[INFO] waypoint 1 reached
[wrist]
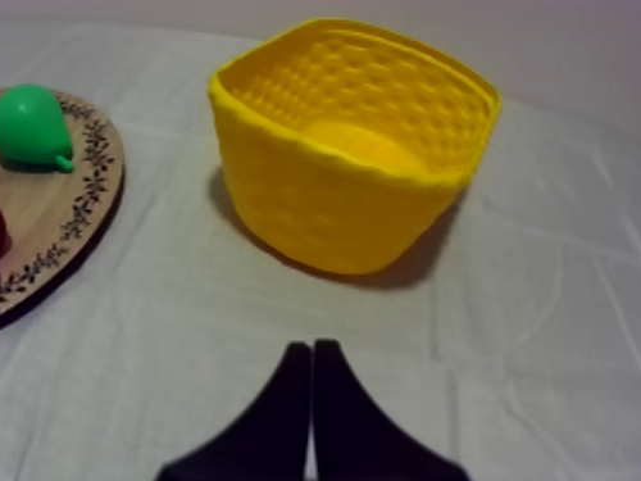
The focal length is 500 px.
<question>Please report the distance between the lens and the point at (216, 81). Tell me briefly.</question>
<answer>It's 0.298 m away.</answer>
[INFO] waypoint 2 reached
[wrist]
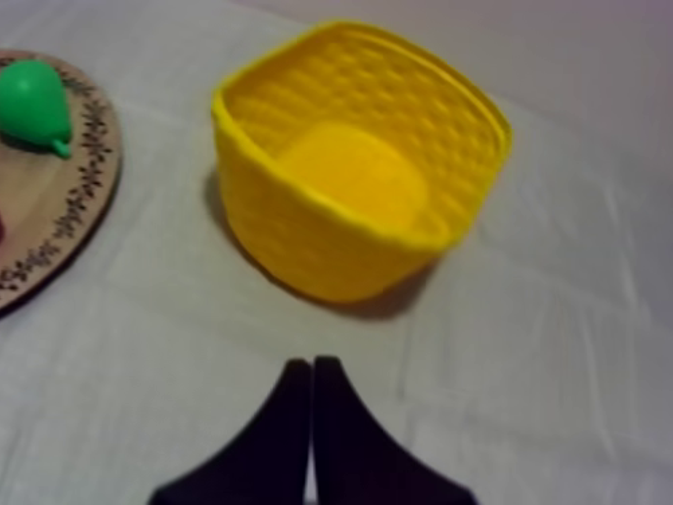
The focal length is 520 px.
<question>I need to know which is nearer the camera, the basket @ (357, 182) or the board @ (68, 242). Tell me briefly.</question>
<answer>The board.</answer>
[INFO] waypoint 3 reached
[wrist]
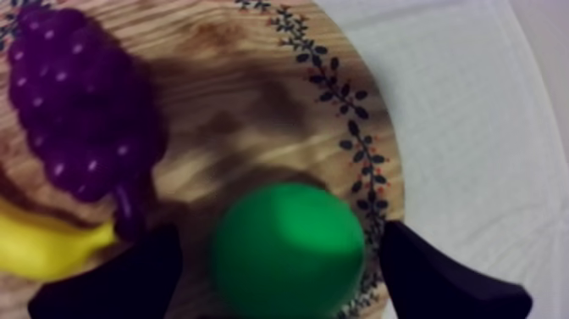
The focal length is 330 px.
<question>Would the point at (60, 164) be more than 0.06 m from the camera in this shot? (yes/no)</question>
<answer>yes</answer>
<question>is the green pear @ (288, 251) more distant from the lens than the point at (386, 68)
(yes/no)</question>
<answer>no</answer>
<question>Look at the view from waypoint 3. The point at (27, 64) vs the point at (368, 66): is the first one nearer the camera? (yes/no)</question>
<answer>yes</answer>
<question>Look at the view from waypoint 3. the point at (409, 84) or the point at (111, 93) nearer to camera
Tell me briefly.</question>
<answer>It looks like the point at (111, 93) is nearer.</answer>
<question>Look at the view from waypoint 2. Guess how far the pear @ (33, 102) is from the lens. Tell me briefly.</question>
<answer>Looks like 0.334 m.</answer>
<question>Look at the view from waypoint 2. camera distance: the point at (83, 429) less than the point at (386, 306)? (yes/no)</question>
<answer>yes</answer>
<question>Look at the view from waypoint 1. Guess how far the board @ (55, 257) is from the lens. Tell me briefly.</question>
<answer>0.294 m, roughly.</answer>
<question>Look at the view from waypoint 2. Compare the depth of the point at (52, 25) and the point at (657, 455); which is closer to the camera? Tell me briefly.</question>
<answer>Pretty sure it's the point at (657, 455).</answer>
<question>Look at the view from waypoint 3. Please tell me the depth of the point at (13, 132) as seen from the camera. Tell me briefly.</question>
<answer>It's 0.132 m away.</answer>
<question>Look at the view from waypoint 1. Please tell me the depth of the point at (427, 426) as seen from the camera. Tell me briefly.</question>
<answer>It's about 0.276 m away.</answer>
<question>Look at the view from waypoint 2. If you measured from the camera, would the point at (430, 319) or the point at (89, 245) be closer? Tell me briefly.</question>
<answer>It looks like the point at (89, 245) is nearer.</answer>
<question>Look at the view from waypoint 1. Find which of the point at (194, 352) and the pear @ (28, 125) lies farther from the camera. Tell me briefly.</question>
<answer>My answer is the pear @ (28, 125).</answer>
